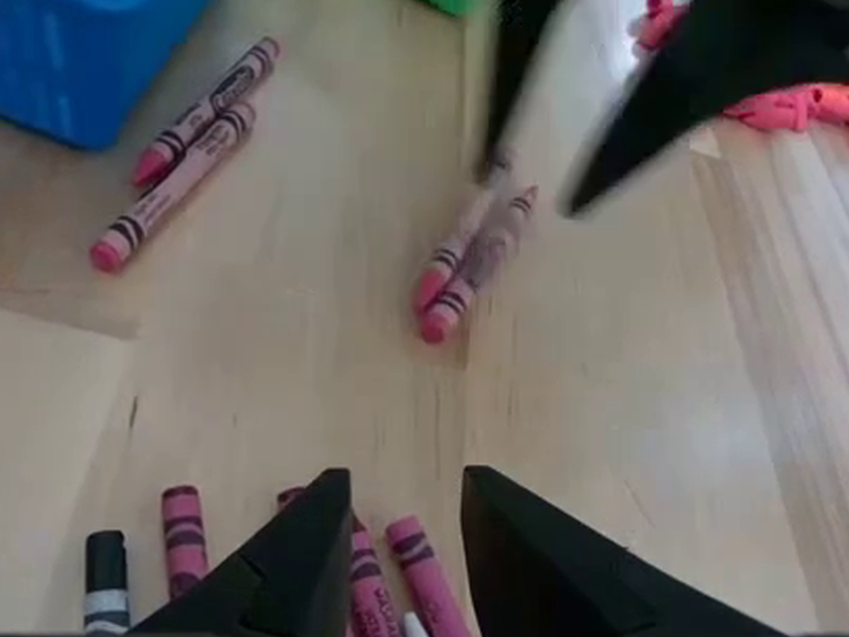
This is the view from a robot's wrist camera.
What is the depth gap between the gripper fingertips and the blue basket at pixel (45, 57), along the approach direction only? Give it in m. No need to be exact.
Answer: 0.10 metres
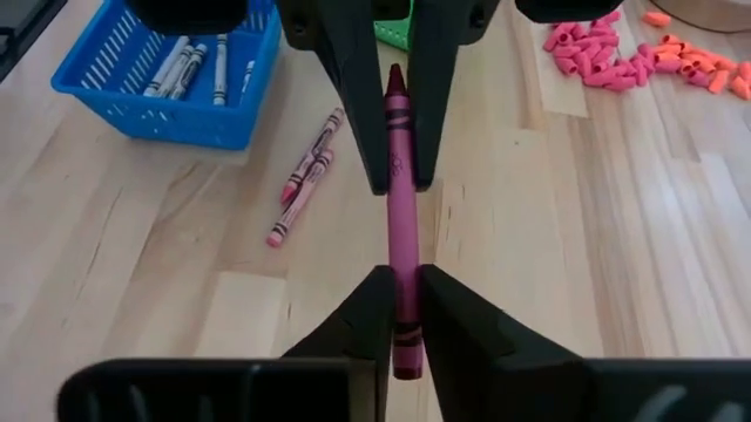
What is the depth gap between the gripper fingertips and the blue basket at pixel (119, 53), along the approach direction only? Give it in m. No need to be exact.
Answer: 0.19 metres
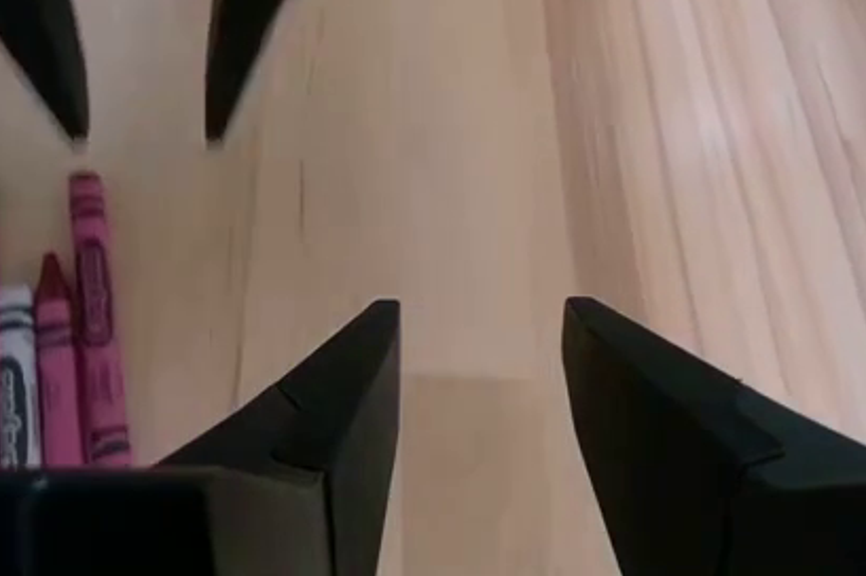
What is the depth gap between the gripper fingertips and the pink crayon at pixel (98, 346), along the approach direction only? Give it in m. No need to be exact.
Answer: 0.05 metres
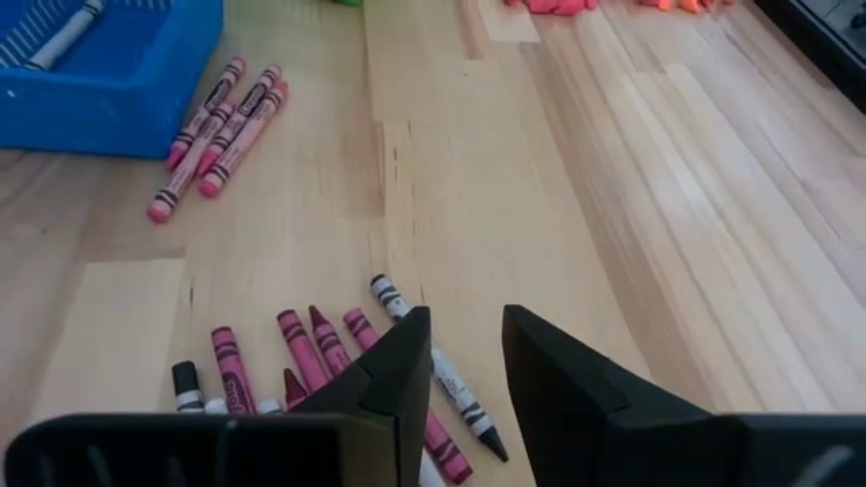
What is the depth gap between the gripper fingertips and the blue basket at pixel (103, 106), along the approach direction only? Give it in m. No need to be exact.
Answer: 0.10 metres
